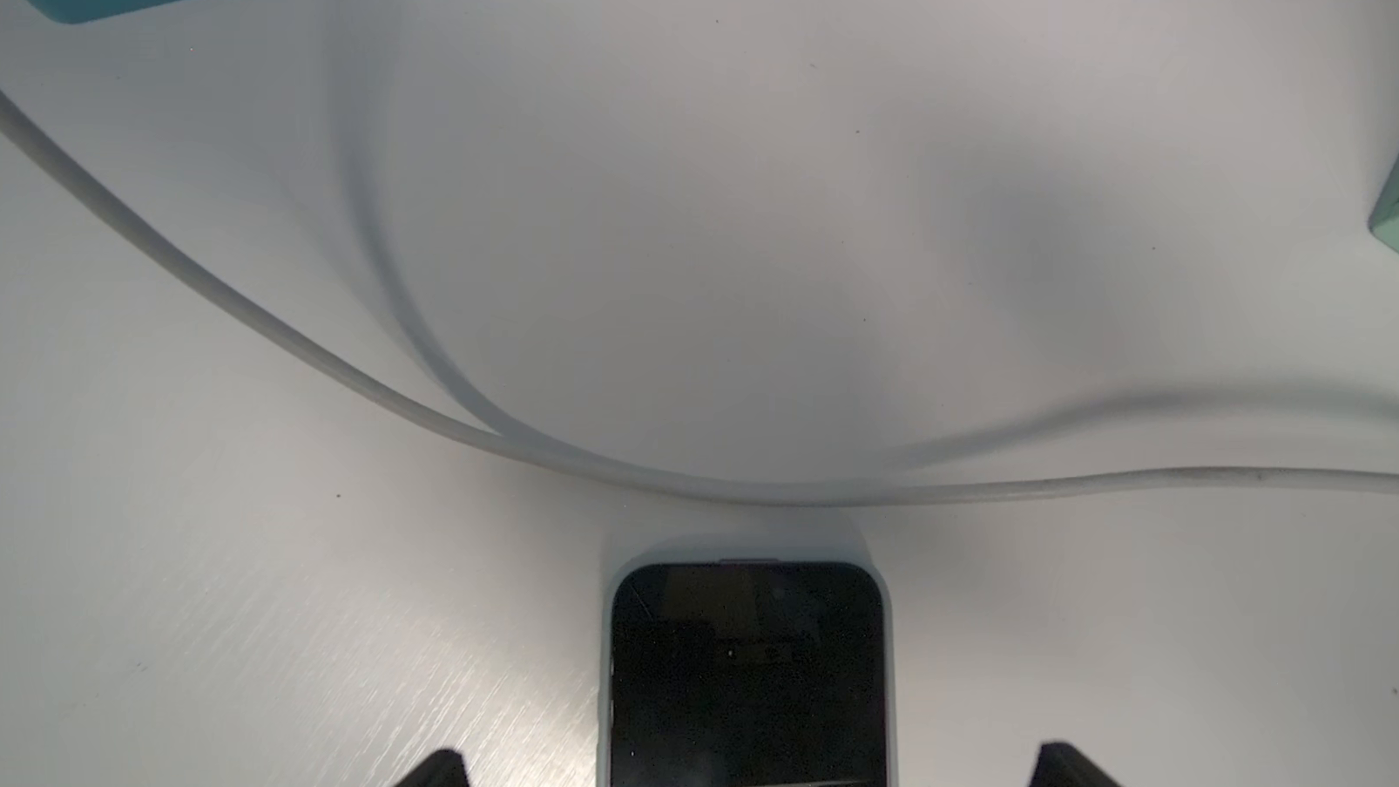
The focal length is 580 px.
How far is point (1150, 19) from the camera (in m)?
0.185
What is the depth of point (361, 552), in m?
0.149
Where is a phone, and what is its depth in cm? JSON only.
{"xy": [748, 710], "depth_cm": 14.8}
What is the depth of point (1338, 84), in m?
0.188
